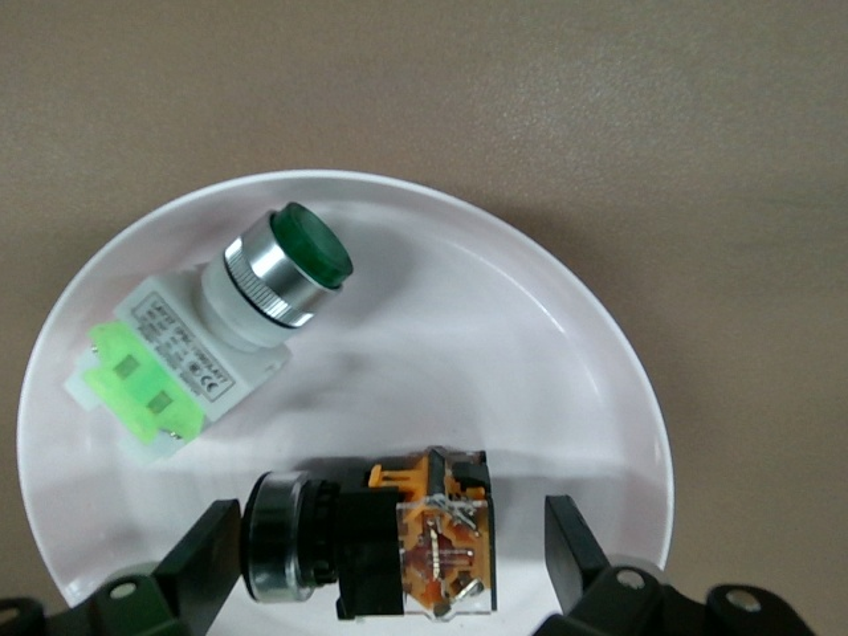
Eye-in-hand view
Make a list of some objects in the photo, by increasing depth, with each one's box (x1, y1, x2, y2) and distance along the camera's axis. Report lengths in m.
green push button switch: [270, 203, 352, 289]; 0.122 m
white plate: [19, 171, 673, 636]; 0.144 m

